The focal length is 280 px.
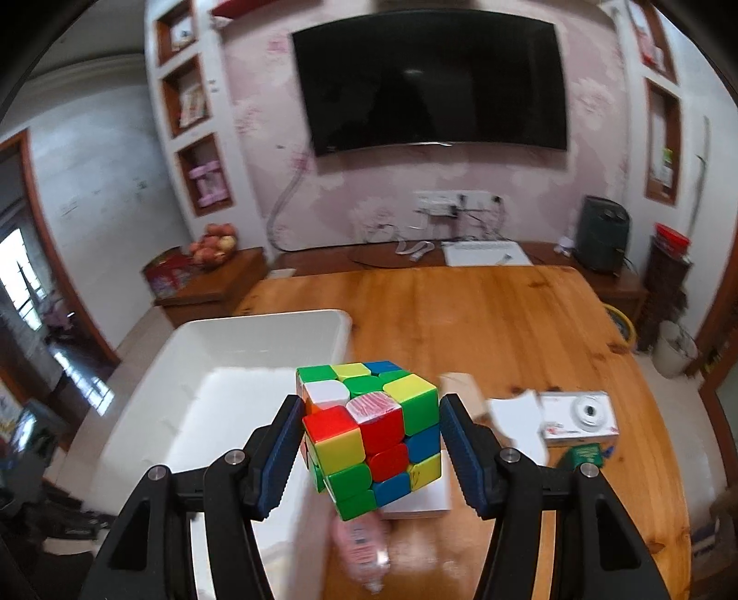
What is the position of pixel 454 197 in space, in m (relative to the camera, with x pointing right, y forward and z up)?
(0.354, 1.134, 0.569)

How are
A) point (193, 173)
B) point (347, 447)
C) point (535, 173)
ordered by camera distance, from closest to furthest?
point (347, 447), point (535, 173), point (193, 173)

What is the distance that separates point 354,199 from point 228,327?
3.473 ft

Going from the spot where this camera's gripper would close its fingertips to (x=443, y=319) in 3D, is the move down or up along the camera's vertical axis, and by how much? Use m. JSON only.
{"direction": "up", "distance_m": 0.047}

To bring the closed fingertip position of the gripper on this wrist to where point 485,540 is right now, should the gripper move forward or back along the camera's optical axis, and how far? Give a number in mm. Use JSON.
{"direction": "forward", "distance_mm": 48}

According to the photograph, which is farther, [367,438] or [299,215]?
[299,215]

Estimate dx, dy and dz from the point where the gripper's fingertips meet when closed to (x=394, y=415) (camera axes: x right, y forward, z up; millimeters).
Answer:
(6, -28, 4)

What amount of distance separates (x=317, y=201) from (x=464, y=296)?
1.051 meters

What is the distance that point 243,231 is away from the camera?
1277 mm

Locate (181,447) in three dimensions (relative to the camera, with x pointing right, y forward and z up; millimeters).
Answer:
(-243, 277, -152)

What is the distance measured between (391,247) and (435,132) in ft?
1.846

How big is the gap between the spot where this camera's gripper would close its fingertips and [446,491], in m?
0.130

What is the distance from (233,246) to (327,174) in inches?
21.80

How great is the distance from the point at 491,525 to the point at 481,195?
124.3 centimetres

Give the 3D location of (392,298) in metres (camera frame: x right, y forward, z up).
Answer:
(0.031, 0.461, 0.046)

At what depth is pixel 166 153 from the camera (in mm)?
973

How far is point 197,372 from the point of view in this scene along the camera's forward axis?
350 mm

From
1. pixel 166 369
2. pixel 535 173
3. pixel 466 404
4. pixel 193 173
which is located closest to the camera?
pixel 466 404

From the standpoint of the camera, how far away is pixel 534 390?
284 millimetres

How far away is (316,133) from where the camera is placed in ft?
3.209

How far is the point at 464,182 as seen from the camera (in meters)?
1.080

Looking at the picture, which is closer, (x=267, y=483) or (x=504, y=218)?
(x=267, y=483)

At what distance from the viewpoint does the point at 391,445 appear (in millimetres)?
102

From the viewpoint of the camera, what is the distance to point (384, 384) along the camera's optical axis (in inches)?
4.70

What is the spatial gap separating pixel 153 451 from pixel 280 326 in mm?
233

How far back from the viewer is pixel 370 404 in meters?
0.106
